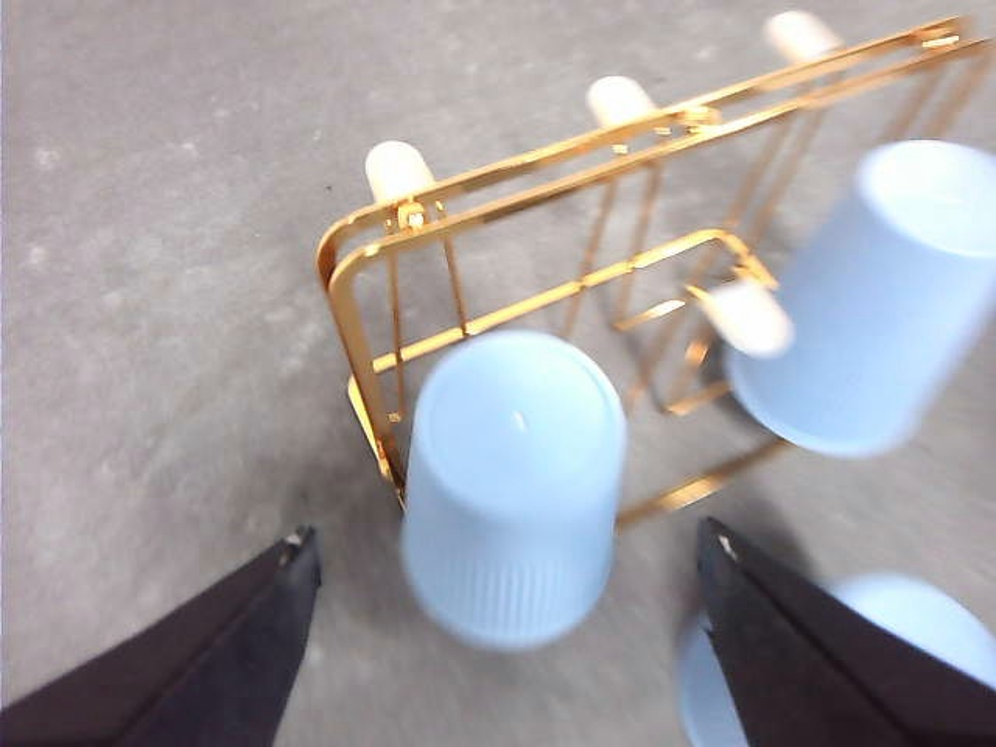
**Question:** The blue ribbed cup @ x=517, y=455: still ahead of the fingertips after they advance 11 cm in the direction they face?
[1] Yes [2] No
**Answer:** 2

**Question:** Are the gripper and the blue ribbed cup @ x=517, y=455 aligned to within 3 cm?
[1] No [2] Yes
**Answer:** 2

